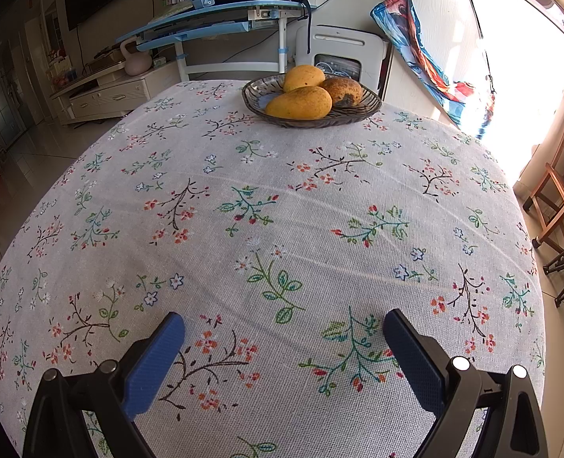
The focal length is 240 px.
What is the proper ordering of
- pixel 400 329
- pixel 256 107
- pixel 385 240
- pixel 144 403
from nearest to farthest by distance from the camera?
1. pixel 144 403
2. pixel 400 329
3. pixel 385 240
4. pixel 256 107

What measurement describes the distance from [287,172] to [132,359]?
0.487 ft

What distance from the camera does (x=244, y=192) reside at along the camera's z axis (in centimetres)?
16.2

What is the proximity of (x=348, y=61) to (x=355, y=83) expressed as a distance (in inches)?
31.07

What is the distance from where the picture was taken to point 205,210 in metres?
0.152

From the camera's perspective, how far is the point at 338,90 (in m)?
0.213

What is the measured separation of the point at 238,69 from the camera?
98.7 cm

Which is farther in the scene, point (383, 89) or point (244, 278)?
point (383, 89)

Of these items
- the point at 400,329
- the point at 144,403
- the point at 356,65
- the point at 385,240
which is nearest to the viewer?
the point at 144,403

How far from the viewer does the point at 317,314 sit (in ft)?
0.357

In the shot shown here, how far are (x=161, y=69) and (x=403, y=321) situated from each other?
4.830 ft

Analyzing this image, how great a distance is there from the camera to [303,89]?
0.199 metres

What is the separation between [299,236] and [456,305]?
100 mm

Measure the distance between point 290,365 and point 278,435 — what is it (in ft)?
0.109

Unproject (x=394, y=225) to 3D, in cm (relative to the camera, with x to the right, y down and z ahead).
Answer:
(7.0, -0.3, 14.1)

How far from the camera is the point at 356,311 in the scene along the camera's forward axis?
0.357 ft

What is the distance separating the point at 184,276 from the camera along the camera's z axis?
0.404 feet

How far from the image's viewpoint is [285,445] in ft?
0.230

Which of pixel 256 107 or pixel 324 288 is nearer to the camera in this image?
pixel 324 288

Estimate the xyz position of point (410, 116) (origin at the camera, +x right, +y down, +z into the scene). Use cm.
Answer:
(15.0, -13.5, 23.6)

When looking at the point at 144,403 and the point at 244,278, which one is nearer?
the point at 144,403

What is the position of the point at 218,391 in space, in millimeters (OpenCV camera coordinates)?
(-28, 71, 86)

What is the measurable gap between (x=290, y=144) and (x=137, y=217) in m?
0.133
